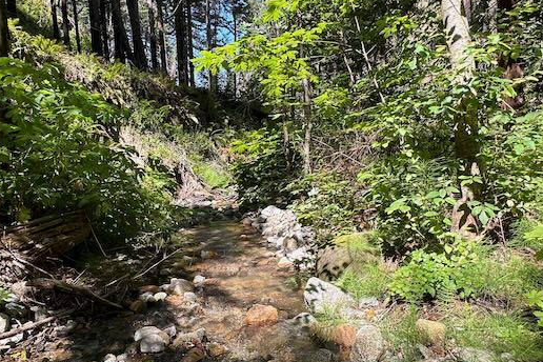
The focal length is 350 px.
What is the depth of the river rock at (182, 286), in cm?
475.0
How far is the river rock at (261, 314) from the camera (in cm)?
387.3
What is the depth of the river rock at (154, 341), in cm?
343.9
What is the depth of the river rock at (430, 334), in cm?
292.2
